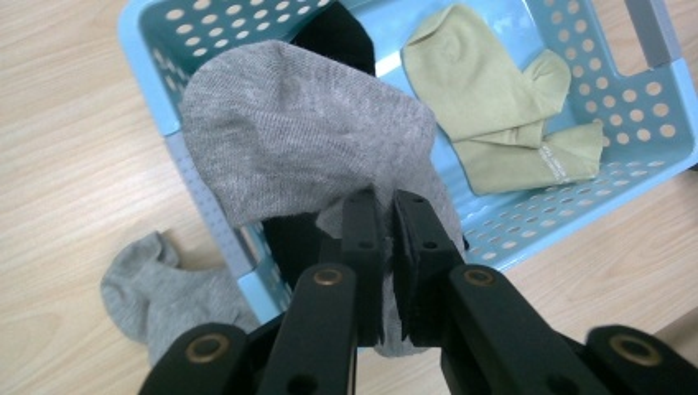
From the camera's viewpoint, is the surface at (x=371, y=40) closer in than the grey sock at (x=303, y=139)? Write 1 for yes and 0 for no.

0

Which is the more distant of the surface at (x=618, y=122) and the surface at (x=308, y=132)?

The surface at (x=618, y=122).

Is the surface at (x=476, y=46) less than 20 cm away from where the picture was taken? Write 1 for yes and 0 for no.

0

